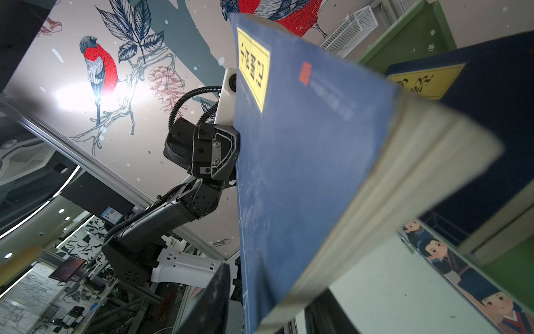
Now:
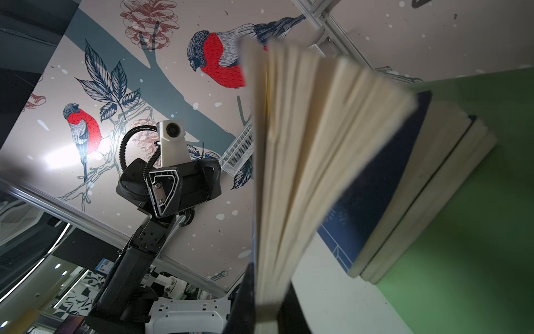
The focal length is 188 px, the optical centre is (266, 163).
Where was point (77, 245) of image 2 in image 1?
[84, 189]
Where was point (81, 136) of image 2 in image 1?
[97, 75]
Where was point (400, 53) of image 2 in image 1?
[465, 30]
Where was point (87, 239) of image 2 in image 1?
[95, 185]
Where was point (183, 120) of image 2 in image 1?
[206, 75]
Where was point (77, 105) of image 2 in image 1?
[95, 39]
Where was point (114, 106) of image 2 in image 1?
[135, 47]
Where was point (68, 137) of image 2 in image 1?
[83, 74]
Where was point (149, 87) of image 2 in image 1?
[174, 31]
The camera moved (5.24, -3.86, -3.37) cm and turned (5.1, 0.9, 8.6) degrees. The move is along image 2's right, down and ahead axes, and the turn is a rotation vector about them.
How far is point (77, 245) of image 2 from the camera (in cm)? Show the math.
Match in image 1: (84, 189)
Lens distortion: small, but non-square pixels can throw off triangulation
Estimated depth ≈ 74.7 cm
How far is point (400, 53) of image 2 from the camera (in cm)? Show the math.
Match in image 1: (465, 30)
Lens distortion: small, but non-square pixels can throw off triangulation
Estimated depth ≈ 52.0 cm
